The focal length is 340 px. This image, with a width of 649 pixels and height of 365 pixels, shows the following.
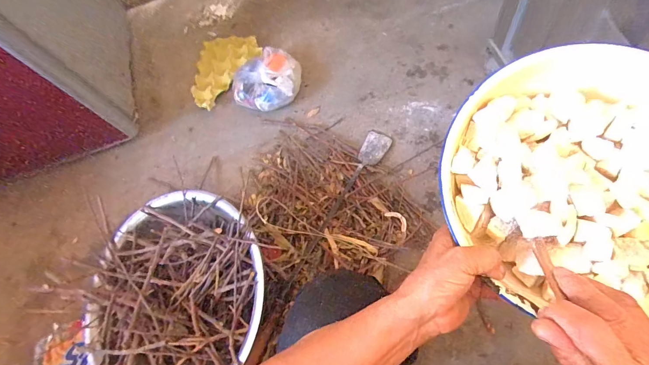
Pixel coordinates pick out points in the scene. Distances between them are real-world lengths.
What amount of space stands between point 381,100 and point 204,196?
1.729 feet

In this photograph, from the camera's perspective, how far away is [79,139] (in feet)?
2.97

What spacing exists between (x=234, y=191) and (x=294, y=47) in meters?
0.47

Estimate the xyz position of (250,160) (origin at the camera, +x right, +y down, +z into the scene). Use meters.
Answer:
(-0.196, -0.058, 0.936)

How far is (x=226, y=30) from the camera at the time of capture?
1.10 meters

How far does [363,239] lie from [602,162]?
1.636 ft

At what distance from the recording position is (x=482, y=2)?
1001 millimetres

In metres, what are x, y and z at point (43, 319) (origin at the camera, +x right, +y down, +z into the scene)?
(-0.664, 0.326, 0.859)

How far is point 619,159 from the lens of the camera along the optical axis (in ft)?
1.03

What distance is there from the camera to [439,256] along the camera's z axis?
0.968ft

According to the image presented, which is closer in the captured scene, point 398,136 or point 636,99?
point 636,99

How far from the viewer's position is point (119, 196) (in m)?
0.93

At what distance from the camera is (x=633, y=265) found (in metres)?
0.29

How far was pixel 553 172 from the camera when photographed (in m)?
0.30

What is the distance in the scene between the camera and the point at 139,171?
939 mm

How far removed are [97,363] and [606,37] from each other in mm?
1051

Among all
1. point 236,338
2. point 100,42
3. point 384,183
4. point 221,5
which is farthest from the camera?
point 221,5

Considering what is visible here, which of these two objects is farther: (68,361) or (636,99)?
(68,361)

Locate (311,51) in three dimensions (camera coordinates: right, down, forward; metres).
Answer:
(-0.037, -0.392, 1.040)

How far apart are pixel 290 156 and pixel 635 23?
2.330ft

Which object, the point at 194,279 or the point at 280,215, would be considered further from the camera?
the point at 280,215

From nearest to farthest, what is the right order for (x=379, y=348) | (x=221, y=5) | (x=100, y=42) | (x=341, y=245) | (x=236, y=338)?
(x=379, y=348)
(x=236, y=338)
(x=341, y=245)
(x=100, y=42)
(x=221, y=5)

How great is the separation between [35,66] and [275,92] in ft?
1.61
